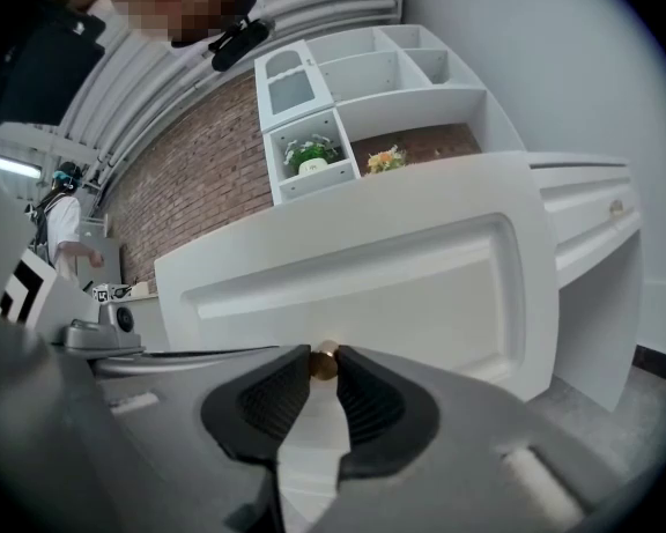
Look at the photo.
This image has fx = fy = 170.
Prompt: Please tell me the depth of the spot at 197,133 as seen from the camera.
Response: I'd estimate 986 mm.

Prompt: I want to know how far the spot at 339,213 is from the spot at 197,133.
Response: 1777 mm or so.

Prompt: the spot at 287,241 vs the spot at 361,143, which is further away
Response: The spot at 361,143 is the farther one.

